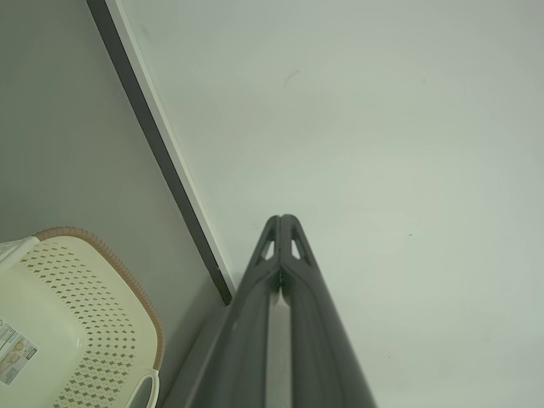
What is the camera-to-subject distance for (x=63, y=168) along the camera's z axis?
1.440ft

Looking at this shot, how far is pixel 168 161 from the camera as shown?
0.660 m

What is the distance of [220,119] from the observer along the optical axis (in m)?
0.586

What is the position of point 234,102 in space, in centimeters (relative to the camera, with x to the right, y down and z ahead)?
(-7.7, -20.6, 55.7)

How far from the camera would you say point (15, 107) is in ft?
1.235

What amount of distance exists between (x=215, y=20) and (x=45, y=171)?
14.43 inches

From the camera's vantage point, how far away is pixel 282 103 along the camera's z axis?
0.529 metres

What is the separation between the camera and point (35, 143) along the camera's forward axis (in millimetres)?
402

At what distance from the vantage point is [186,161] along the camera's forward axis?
0.662 meters

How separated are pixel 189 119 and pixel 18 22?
0.992 feet

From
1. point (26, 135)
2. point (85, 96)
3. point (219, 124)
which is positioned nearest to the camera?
point (26, 135)

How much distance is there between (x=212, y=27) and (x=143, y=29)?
0.134 m

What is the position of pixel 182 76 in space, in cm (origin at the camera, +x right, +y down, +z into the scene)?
(-17.8, -25.1, 53.8)

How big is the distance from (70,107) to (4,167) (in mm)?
151

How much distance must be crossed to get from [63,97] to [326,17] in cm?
45.0

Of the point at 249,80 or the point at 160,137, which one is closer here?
the point at 249,80

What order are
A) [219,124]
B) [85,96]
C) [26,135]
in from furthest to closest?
[219,124]
[85,96]
[26,135]

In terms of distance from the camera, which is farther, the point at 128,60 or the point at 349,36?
the point at 128,60

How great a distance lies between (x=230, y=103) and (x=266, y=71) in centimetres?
10.1

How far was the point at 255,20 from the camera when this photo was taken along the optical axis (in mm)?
452

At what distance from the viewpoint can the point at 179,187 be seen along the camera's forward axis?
68.8cm

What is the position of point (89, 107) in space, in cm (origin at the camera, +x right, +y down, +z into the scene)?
(-33.3, -17.6, 49.5)

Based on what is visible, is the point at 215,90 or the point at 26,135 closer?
the point at 26,135
